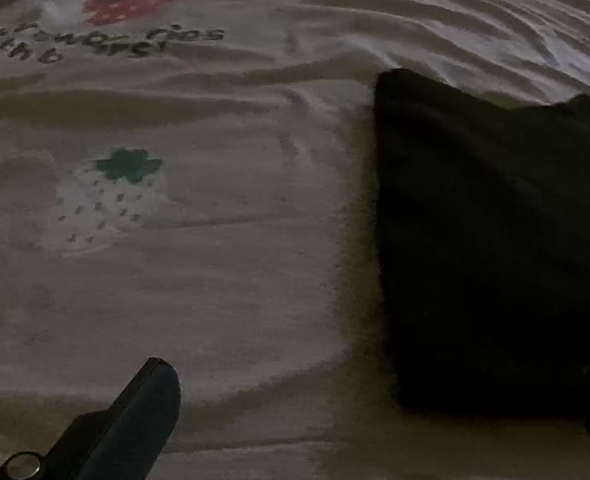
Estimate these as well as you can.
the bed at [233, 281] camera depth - 21 centimeters
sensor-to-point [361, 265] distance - 23 centimeters
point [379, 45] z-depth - 35 centimeters
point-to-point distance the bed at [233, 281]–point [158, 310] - 4 centimeters
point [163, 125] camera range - 27 centimeters
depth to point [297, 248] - 23 centimeters
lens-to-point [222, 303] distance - 20 centimeters
